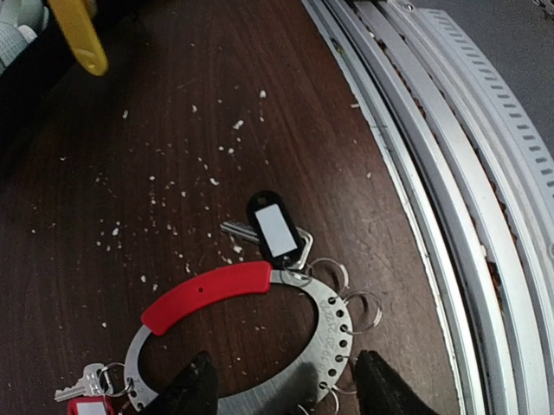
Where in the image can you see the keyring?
(208, 294)

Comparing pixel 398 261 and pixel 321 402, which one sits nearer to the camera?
pixel 321 402

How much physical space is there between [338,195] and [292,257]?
4.7 centimetres

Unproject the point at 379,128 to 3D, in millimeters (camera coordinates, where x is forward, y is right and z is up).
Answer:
(192, 66, 62)

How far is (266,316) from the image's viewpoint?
0.151m

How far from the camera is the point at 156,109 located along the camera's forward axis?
20.7cm

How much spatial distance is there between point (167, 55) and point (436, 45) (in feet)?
0.845

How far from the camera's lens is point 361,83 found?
208 mm

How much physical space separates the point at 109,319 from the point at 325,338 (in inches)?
5.16

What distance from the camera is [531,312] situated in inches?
5.43

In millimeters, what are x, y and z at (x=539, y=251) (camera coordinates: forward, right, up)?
(148, 177, -24)

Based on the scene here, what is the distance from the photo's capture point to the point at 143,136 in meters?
0.198

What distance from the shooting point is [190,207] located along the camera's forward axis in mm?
175

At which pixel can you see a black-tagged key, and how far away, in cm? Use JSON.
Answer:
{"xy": [273, 226], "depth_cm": 16.5}

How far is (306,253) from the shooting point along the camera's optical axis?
6.30 inches

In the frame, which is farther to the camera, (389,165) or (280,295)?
(389,165)

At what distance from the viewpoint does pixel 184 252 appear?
16.5 cm

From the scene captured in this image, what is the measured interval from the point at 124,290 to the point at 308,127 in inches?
6.32

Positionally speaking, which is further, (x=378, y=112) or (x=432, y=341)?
(x=378, y=112)
